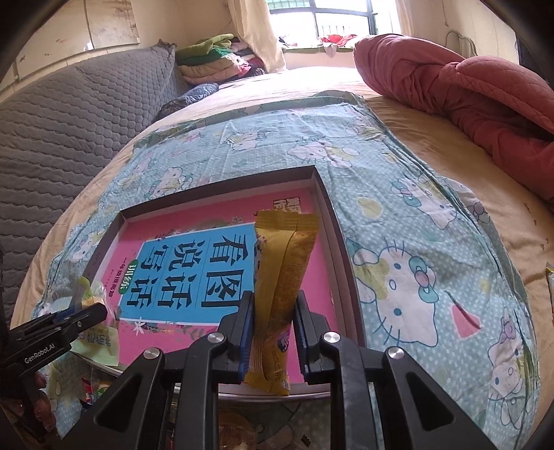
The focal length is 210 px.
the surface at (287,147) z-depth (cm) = 34.3
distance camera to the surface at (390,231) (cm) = 19.5
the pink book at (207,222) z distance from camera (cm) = 24.8
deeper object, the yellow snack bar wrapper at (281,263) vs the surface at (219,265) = surface at (219,265)
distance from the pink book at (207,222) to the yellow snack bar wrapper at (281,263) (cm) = 17.9
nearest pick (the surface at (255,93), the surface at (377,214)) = surface at (377,214)
